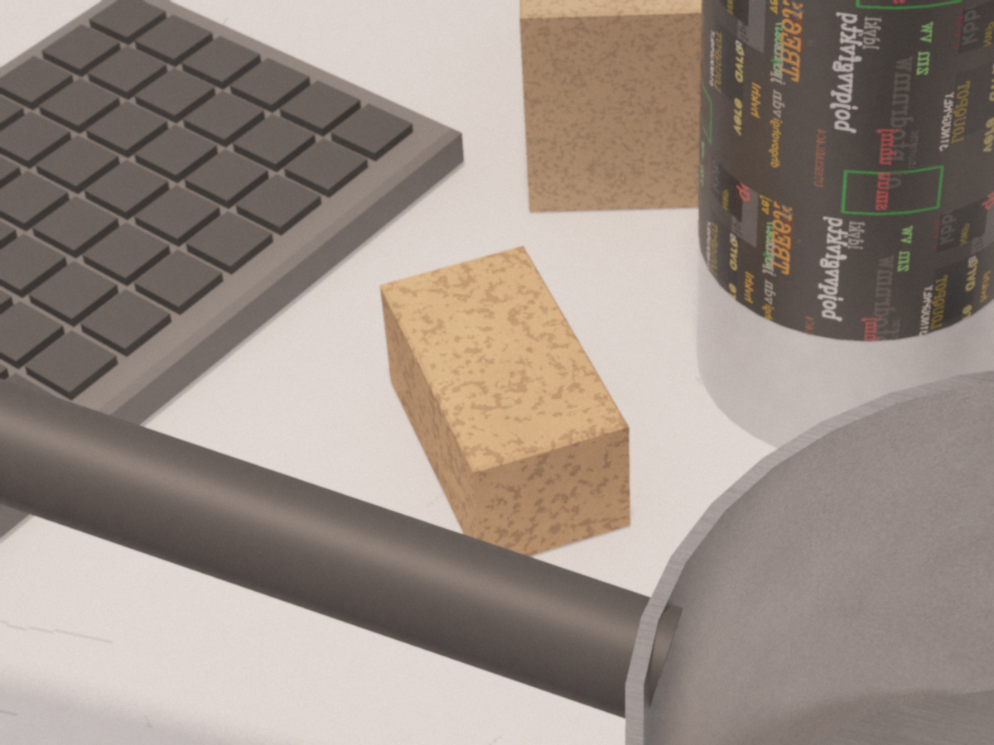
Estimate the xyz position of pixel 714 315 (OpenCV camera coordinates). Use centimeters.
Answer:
(5.2, -1.4, 54.3)

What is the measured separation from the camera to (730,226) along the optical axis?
1.696 ft

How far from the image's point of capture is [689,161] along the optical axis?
1.985ft

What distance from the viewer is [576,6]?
0.575 m

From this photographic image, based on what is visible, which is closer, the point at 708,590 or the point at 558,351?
the point at 708,590

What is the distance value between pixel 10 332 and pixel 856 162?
21.9 centimetres

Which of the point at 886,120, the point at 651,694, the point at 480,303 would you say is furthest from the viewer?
the point at 480,303

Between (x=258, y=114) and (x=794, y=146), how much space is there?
195 mm

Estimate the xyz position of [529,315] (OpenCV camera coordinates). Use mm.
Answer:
(8, -13, 537)

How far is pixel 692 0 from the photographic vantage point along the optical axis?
0.575 m

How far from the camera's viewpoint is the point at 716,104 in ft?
1.643

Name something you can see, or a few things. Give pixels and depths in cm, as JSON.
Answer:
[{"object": "box", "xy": [507, 404], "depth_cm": 51.6}]

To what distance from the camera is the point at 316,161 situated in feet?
2.009

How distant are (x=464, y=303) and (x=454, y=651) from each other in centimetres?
16.1

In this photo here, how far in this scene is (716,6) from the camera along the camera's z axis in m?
0.484

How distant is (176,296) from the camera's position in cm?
57.5

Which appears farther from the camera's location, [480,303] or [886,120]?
[480,303]

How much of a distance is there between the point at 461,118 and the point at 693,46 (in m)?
0.094
